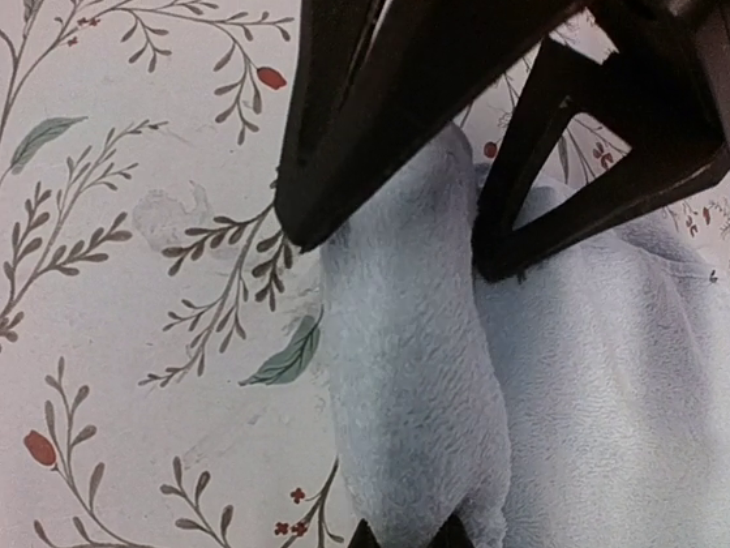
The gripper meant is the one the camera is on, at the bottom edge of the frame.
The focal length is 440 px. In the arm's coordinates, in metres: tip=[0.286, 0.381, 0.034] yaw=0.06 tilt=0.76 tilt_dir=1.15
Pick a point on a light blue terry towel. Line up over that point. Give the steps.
Light blue terry towel: at (580, 407)
Spot straight below the gripper: (410, 533)
Gap right in the image ≈ 0.072 m
Gap up in the image ≈ 0.026 m
Image right, in the arm's axes = (cos(yaw), sin(yaw)) = (cos(0.06), sin(0.06)) = (0.998, 0.060)
Image up, in the arm's axes = (-sin(yaw), cos(yaw)) = (-0.060, 0.998)
Move = gap right · image right + gap up · image up = 0.072 · (0.998, 0.060) + 0.026 · (-0.060, 0.998) = (0.070, 0.030) m
Goal = tip + move = (0.286, 0.381) + (0.070, 0.030) = (0.356, 0.411) m
Length of the move = √(0.070² + 0.030²) = 0.076 m
Lined up before moving (within 0.02 m)? 0.076 ≥ 0.02, so no
